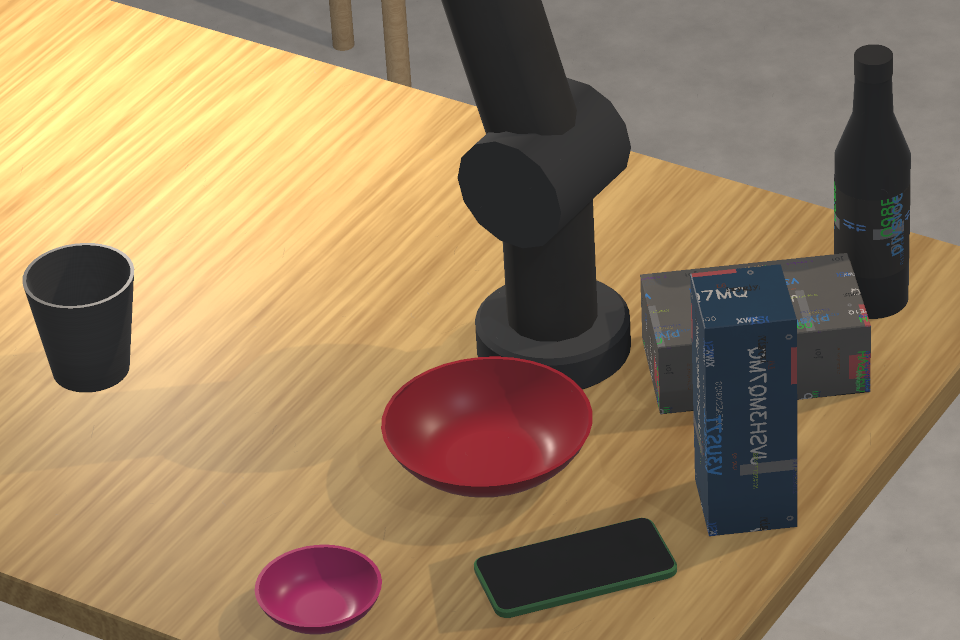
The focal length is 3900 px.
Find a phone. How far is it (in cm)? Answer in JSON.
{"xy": [574, 567], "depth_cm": 287.3}
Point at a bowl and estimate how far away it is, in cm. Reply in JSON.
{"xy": [487, 425], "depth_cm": 302.3}
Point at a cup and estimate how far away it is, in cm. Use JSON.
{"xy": [83, 313], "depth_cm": 303.0}
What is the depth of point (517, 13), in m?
2.910
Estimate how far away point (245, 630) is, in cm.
284.8
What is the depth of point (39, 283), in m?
3.086
